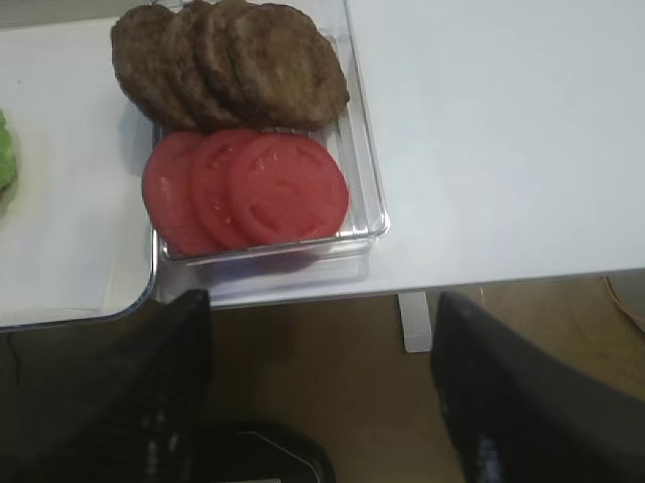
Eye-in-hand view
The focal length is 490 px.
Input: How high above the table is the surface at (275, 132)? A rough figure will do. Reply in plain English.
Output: It's 3 centimetres up.
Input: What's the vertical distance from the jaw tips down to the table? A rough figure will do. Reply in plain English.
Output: I'd estimate 19 centimetres.
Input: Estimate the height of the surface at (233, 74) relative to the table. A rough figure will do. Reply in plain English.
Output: Its height is 6 centimetres.
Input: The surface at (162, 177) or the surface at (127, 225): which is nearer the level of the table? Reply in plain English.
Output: It's the surface at (127, 225).
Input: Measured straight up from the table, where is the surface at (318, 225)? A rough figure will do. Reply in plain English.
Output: Its height is 2 centimetres.
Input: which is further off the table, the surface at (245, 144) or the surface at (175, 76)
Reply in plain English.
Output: The surface at (175, 76) is higher.
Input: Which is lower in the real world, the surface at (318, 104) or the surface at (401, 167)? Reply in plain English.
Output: The surface at (401, 167) is lower.
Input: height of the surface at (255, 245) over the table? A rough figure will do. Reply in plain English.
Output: Its height is 4 centimetres.
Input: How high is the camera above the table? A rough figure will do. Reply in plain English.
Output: It's 31 centimetres up.
